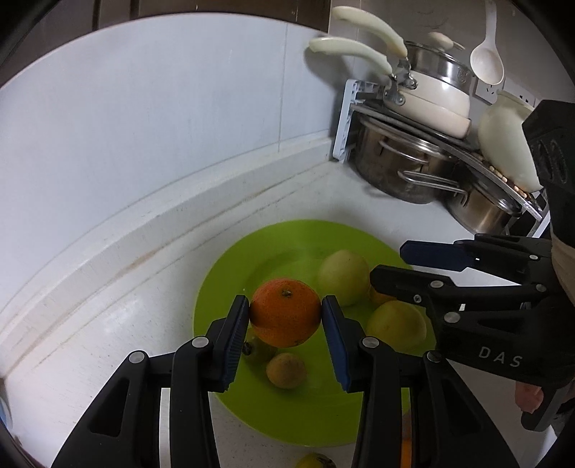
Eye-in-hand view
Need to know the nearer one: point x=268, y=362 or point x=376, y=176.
point x=268, y=362

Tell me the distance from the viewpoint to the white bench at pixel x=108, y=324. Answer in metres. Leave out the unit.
0.157

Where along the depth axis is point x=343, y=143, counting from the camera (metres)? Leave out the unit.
0.363

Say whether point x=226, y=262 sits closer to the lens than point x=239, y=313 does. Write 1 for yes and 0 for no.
0

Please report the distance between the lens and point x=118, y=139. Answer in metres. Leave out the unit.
0.138

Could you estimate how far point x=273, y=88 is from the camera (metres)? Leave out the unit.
0.231

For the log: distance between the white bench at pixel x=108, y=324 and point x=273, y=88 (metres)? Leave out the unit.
0.332

